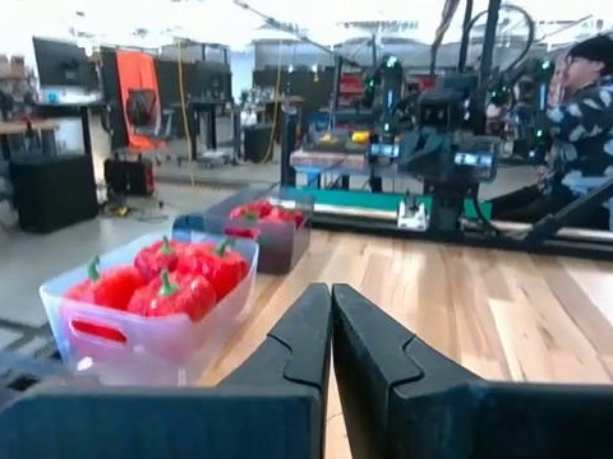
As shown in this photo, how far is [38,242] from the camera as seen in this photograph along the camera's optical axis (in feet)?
10.178

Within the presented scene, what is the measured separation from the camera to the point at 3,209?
3.610m

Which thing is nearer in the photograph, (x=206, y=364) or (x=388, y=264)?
(x=206, y=364)

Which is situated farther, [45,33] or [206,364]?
[45,33]

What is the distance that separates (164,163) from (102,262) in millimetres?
4911

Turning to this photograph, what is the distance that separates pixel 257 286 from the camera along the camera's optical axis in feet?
1.817

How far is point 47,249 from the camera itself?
2.976 metres

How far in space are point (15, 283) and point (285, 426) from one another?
9.874 ft

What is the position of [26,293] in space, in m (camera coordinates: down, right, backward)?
(0.374, -1.626, -2.331)

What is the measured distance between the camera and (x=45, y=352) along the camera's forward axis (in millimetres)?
363

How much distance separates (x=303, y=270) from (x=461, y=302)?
21.9cm

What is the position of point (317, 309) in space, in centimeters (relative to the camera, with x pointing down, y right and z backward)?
(1.7, 0.2, -8.6)

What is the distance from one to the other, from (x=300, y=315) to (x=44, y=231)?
12.505ft

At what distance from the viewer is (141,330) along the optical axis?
311mm

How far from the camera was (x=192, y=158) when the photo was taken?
4823 millimetres

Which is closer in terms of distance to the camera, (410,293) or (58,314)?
(58,314)

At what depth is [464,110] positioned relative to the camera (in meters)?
0.567
